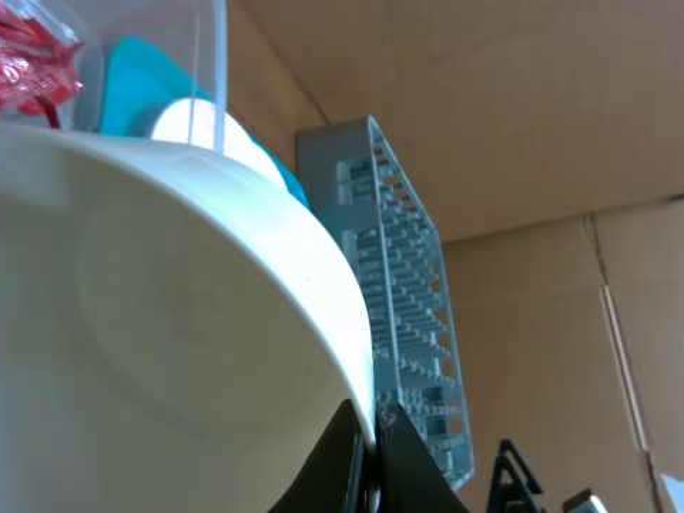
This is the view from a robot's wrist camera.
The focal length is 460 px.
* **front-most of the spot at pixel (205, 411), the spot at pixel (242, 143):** The spot at pixel (205, 411)
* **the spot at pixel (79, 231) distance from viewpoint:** 0.13 m
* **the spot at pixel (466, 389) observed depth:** 1.13 m
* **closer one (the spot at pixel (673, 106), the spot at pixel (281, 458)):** The spot at pixel (281, 458)
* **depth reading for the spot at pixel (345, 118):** 0.75 m
